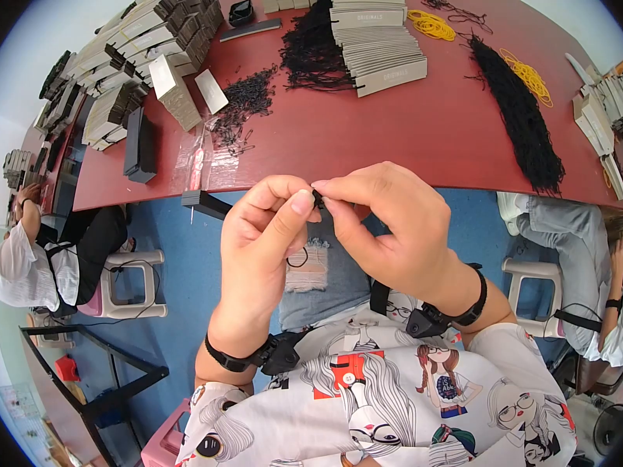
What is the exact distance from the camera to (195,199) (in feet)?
0.956

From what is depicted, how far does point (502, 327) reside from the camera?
0.208 m

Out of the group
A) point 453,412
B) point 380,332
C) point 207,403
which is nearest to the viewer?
point 453,412

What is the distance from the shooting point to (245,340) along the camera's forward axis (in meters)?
0.207

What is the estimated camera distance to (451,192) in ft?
3.447

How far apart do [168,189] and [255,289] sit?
25.6 cm

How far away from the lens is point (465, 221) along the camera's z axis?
1.033 meters

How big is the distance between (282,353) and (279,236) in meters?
0.162

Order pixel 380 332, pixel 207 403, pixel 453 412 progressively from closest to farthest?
pixel 453 412 → pixel 207 403 → pixel 380 332

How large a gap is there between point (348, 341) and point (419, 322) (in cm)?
10.3

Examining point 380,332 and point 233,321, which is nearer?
point 233,321

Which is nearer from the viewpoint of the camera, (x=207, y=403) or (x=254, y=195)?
(x=254, y=195)

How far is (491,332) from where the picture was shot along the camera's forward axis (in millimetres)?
215

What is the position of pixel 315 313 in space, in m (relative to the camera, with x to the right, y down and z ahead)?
(0.007, 0.147, 0.423)

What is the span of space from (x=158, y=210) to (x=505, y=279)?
2012 mm

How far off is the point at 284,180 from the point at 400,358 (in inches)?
8.30

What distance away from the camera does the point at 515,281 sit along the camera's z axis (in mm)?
842

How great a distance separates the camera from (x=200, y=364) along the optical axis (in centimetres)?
27.0

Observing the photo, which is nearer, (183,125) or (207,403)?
(207,403)

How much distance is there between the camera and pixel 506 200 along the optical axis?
2.638ft

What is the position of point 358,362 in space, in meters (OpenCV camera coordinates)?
(0.049, 0.137, 0.224)

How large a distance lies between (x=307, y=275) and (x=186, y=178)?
273mm

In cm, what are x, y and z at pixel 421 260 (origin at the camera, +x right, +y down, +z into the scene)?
(6.6, 1.6, 13.2)
